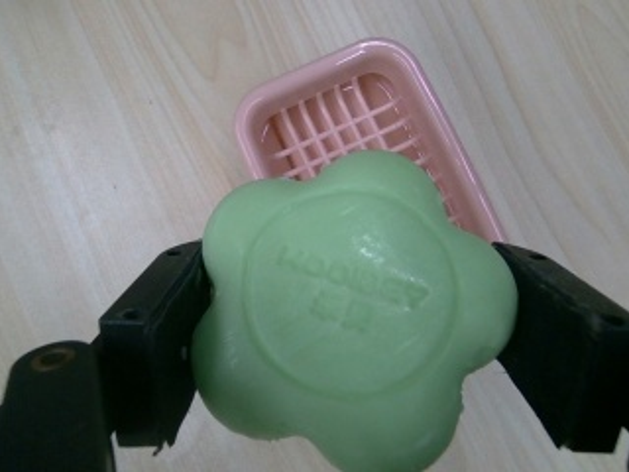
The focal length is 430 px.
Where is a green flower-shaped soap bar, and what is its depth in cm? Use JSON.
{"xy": [360, 313], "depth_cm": 7.1}
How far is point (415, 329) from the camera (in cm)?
7.0
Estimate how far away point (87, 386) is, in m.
0.057
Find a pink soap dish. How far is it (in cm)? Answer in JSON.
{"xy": [350, 103], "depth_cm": 19.4}
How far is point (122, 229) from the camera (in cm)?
20.7
